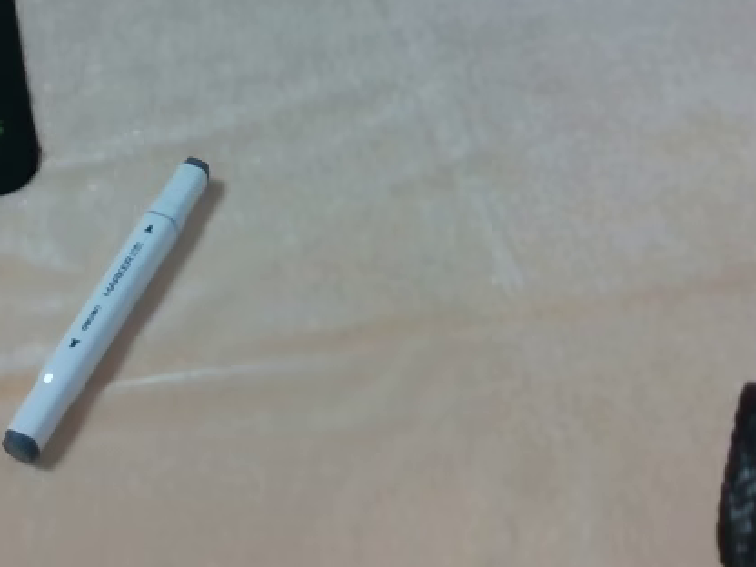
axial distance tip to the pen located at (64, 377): 10 inches
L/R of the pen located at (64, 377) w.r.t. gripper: Left
